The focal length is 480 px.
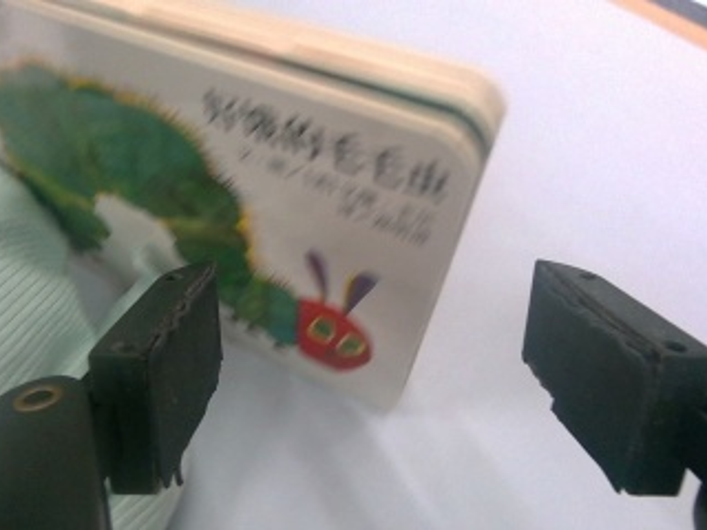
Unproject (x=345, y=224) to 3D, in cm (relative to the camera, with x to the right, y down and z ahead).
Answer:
(-0.2, -1.0, 11.2)

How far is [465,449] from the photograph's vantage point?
0.173 m

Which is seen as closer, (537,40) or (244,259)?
(244,259)

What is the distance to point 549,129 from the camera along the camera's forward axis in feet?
0.900

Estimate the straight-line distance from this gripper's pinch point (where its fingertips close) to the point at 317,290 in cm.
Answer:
2.9

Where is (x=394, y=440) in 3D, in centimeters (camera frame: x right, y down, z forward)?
(1.5, 6.3, 17.4)

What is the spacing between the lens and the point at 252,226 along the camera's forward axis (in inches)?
4.47

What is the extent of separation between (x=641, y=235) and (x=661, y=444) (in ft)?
0.628

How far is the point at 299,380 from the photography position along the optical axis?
0.185 metres

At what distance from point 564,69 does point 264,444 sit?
0.938 feet

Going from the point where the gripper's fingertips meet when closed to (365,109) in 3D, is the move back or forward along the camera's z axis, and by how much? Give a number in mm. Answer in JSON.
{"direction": "back", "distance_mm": 25}

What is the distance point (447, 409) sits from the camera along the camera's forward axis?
0.593ft

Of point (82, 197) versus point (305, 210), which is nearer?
point (305, 210)

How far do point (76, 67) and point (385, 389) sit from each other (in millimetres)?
131

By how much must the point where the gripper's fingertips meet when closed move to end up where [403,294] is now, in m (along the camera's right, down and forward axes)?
(0.009, 0.001, 0.012)

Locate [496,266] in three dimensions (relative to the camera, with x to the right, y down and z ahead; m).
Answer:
(0.064, 0.000, 0.219)

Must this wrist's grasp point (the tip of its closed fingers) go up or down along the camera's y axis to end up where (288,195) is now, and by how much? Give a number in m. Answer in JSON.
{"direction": "up", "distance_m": 0.020}

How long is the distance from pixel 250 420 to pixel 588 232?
175 mm

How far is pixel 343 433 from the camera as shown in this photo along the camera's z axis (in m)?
0.174

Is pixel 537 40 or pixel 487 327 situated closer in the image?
pixel 487 327

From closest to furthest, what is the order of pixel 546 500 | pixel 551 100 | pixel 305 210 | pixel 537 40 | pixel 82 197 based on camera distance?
pixel 305 210 → pixel 82 197 → pixel 546 500 → pixel 551 100 → pixel 537 40

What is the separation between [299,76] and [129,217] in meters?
0.078

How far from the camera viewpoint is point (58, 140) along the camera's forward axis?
11.5cm

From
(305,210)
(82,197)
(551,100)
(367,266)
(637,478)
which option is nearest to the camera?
(637,478)

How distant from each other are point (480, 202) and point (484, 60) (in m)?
0.123

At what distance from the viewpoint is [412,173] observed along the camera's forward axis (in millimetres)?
94

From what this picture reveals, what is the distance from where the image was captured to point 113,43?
0.080 metres
